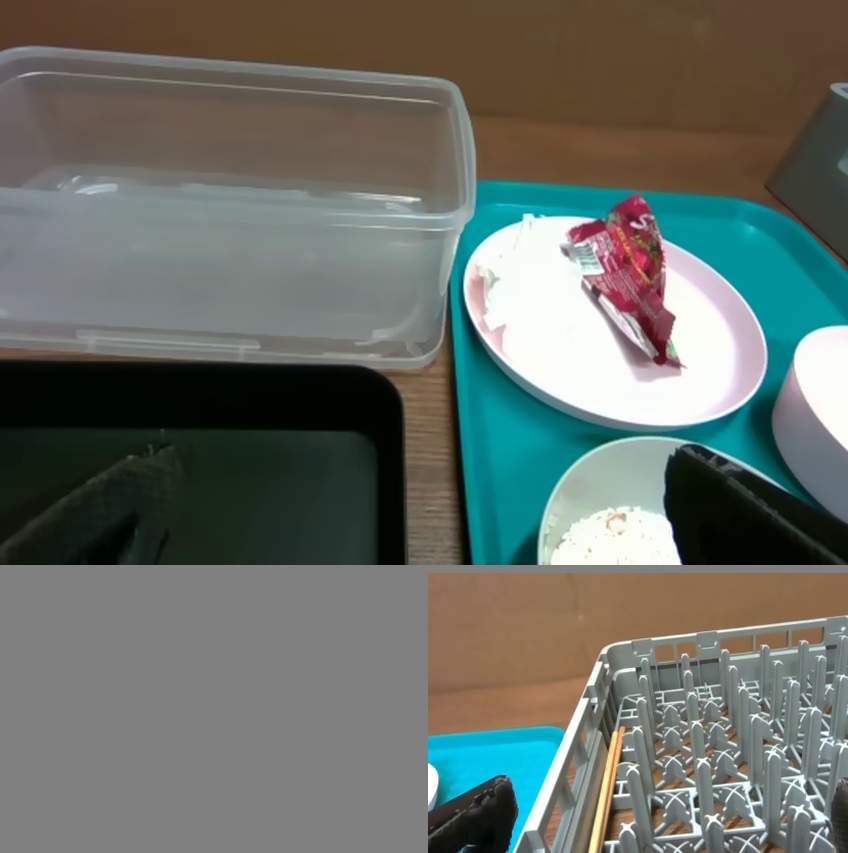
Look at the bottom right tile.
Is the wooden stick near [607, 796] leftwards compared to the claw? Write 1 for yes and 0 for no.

1

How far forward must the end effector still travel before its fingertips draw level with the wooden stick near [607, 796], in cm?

The wooden stick near [607, 796]: 16.6 cm.

